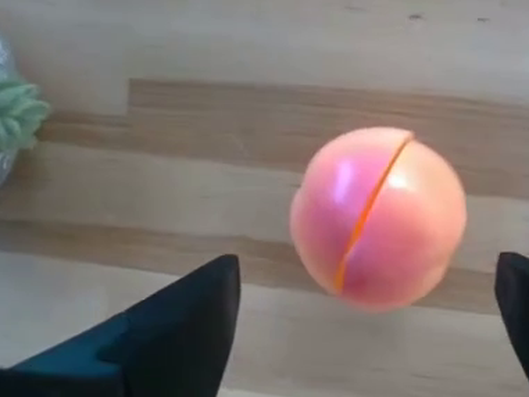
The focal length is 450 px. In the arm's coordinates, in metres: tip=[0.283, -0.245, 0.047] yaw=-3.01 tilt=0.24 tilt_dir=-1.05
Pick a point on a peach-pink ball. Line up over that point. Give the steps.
Peach-pink ball: at (379, 203)
Going straight down, the gripper lands at: (372, 256)
Offset right in the picture: about 0.001 m
Offset up in the picture: about 0.015 m
Picture right, in the arm's axes = (cos(yaw), sin(yaw)) = (cos(-3.01), sin(-3.01)) = (-0.991, -0.131)
Picture up, in the arm's axes = (-sin(yaw), cos(yaw)) = (0.131, -0.991)
Move = offset right * picture right + offset up * picture up = 0.001 * (-0.991, -0.131) + 0.015 * (0.131, -0.991) = (0.001, -0.015) m
Target = tip + move = (0.283, -0.245) + (0.001, -0.015) = (0.284, -0.260) m
Distance to move = sqrt(0.001^2 + (-0.015)^2) = 0.015 m
Lined up before the move (within 0.02 m)? 0.015 < 0.02, so yes
